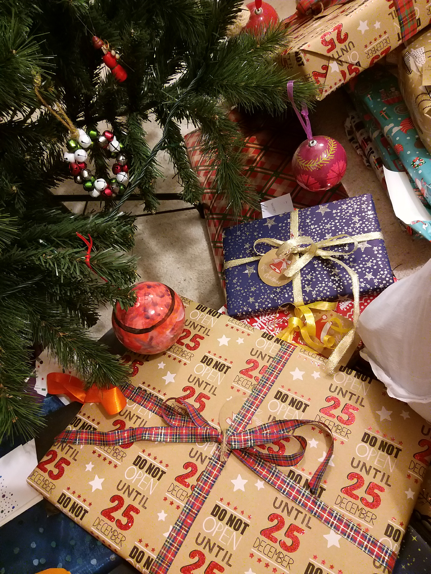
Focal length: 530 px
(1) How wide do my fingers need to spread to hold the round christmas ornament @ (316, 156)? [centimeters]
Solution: 7.0
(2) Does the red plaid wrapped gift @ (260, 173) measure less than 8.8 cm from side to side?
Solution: no
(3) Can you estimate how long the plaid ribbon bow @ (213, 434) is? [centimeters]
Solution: 27.6
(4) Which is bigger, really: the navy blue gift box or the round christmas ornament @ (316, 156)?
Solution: navy blue gift box
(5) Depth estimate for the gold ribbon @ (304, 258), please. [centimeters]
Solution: 65.6
